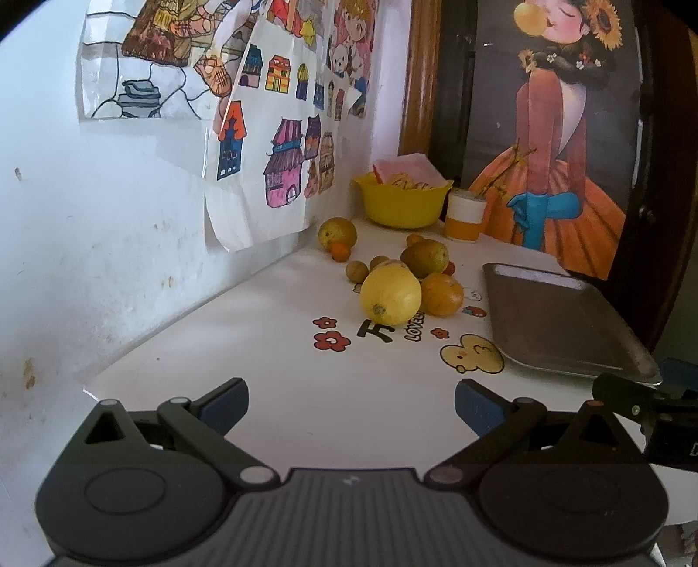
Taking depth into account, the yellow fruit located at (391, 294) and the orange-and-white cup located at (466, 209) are 423 millimeters apart.
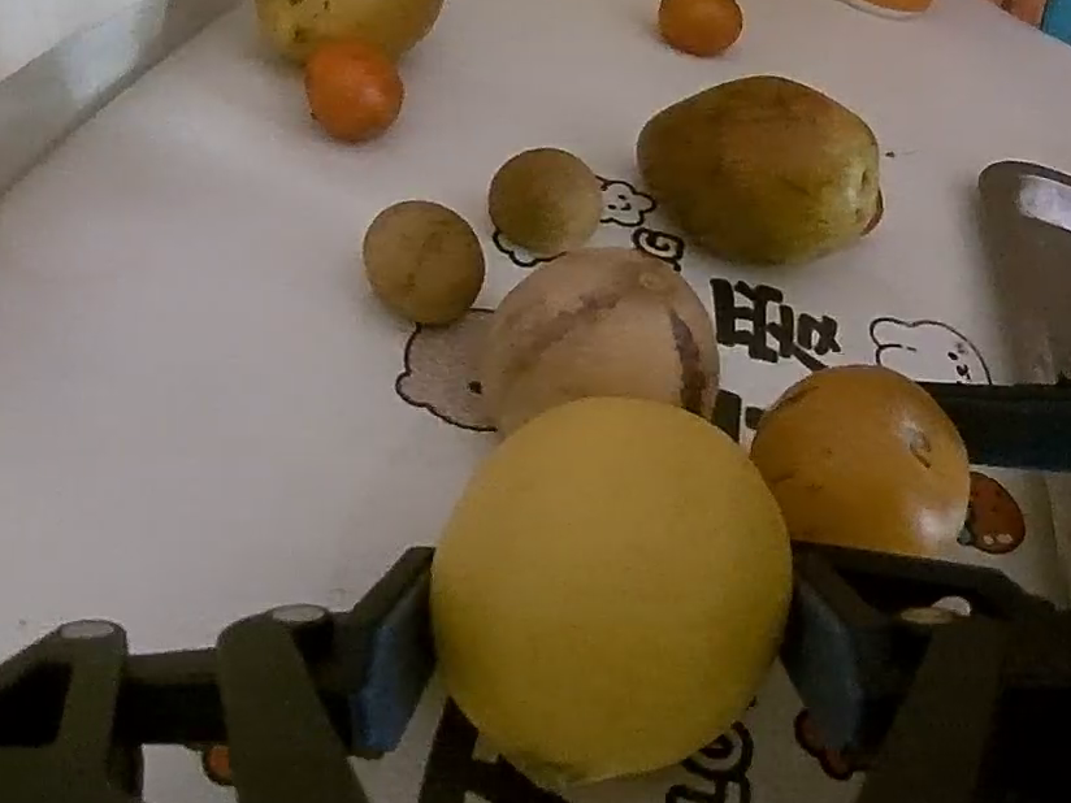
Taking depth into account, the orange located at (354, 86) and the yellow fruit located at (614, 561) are 178 millimeters apart.
